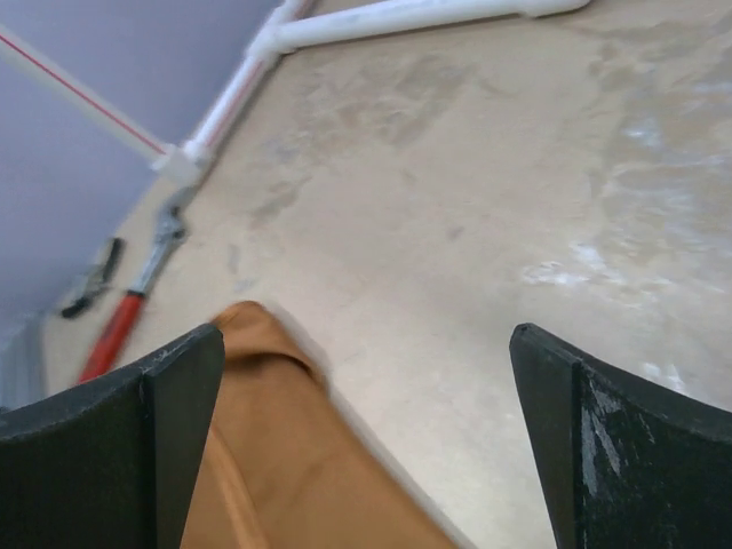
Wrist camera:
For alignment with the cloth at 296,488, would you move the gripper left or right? left
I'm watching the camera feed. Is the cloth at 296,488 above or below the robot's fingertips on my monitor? below
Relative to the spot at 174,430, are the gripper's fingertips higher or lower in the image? higher
